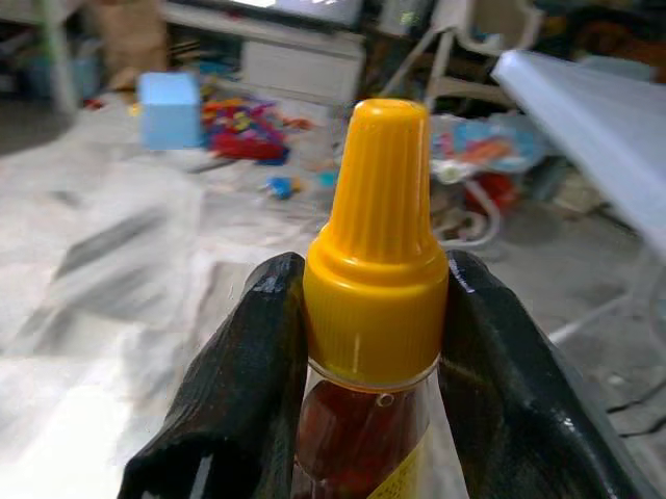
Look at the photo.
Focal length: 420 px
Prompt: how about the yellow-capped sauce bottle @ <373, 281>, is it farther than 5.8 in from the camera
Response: No.

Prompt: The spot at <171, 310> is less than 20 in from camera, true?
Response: No.

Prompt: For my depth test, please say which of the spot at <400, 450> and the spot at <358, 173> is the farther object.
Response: The spot at <400, 450>.

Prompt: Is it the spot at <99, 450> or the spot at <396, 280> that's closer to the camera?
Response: The spot at <396, 280>.

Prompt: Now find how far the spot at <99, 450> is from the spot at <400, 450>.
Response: 36 in.

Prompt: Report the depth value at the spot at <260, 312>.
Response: 3 in.

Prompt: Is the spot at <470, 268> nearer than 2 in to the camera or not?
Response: No.

